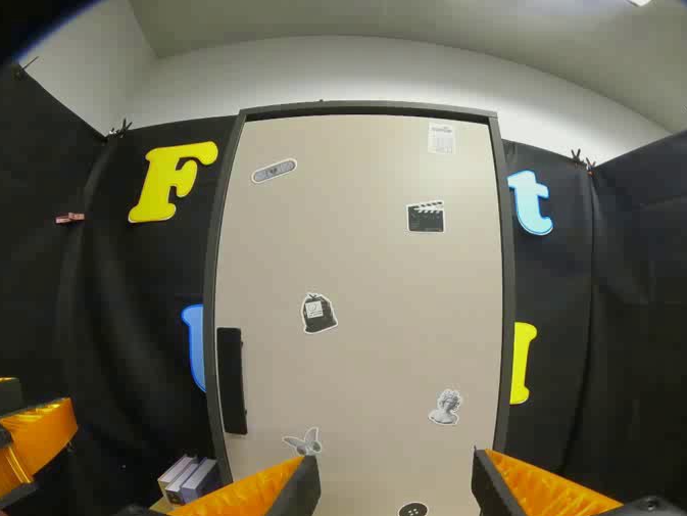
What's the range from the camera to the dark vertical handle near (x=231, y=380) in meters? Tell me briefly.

Its depth is about 0.370 m.

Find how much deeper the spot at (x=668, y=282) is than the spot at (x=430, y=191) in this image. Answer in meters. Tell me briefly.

Estimated 0.084 m.

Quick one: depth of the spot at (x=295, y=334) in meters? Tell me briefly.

It's 0.393 m away.

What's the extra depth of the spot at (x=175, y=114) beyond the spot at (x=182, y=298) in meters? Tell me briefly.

The spot at (x=175, y=114) is 0.205 m farther back.

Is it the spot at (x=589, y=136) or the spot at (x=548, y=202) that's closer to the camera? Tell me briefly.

The spot at (x=548, y=202).

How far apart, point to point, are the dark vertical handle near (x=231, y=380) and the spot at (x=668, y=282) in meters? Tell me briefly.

Straight line: 0.927 m.

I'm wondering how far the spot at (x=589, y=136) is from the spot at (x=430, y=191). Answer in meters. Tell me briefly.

About 1.557 m apart.

